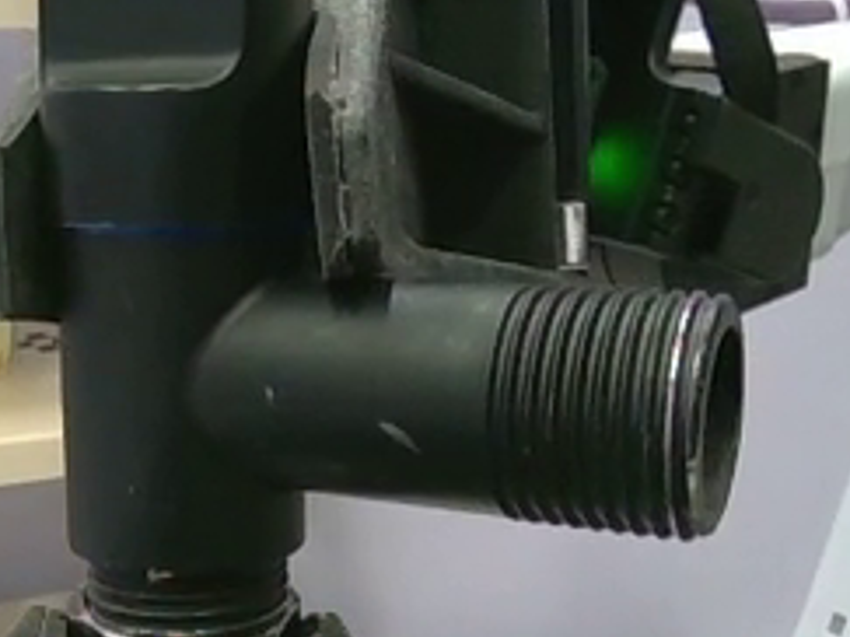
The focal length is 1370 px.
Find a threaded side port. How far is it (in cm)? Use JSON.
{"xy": [613, 386], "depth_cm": 10.4}
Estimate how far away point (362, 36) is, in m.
0.12
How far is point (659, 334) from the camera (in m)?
0.10
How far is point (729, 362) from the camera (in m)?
0.11
